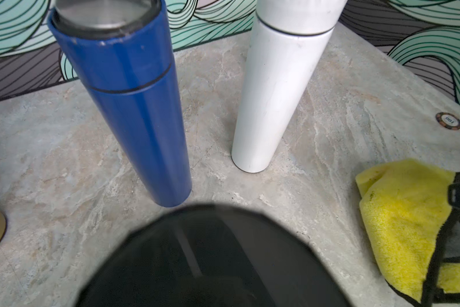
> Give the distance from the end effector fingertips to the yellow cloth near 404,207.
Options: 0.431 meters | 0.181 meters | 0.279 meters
0.279 meters
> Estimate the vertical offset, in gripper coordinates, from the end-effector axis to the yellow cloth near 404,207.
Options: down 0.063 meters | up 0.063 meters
down 0.063 meters
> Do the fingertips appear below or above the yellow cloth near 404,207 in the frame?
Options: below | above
below
